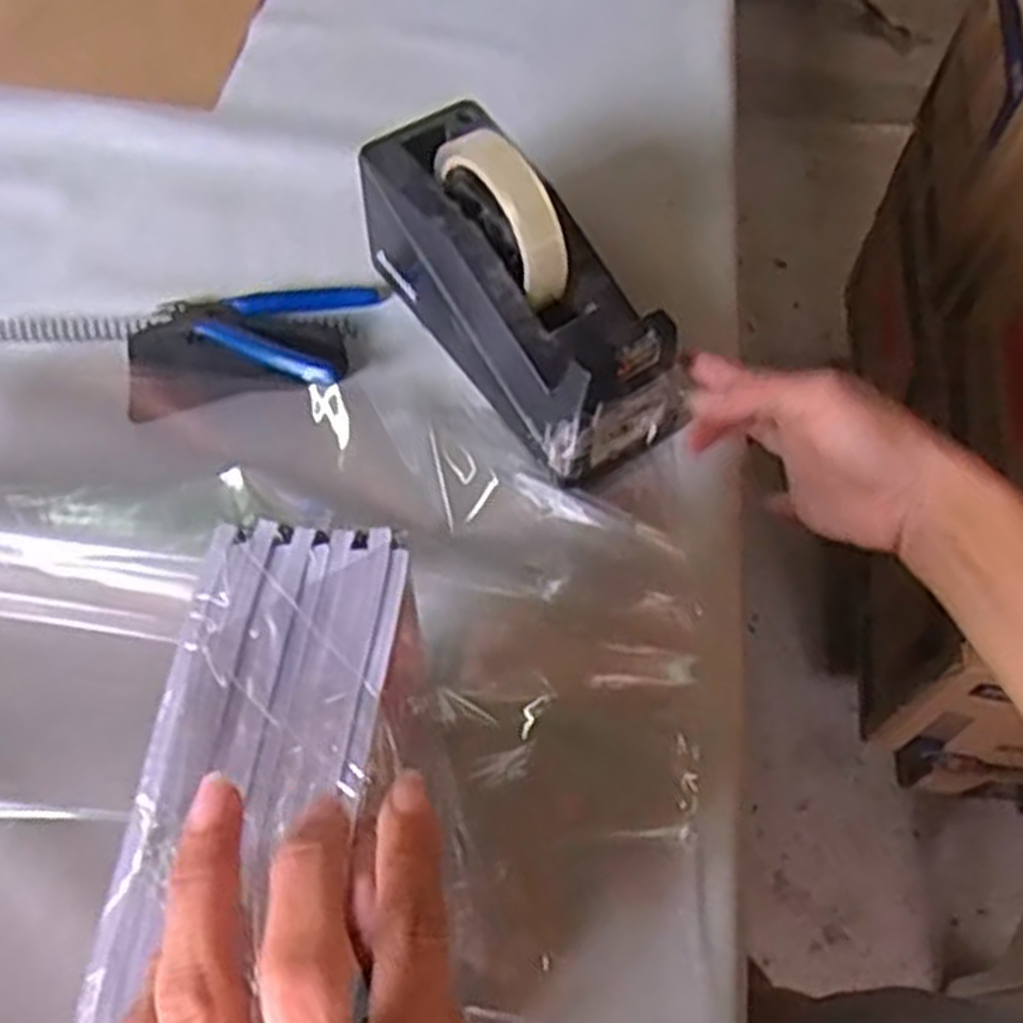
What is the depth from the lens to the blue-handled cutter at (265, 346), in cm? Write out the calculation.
Edge pixels: (171, 313), (390, 296)
Actual size parallel to the image plane: about 12.7 cm
Size in the image = sqrt((390 - 171)^2 + (313 - 296)^2) = 220 px
Focal length: about 1030 px
Depth = focal length * actual size / size in the image = 1030 * 12.7 / 220 = 59.5 cm
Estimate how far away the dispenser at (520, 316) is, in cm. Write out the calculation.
Edge pixels: (386, 135), (653, 446)
Actual size parallel to the image plane: about 21.7 cm
Size in the image = sqrt((653 - 386)^2 + (446 - 135)^2) = 410 px
Depth = focal length * actual size / size in the image = 1030 * 21.7 / 410 = 54.5 cm
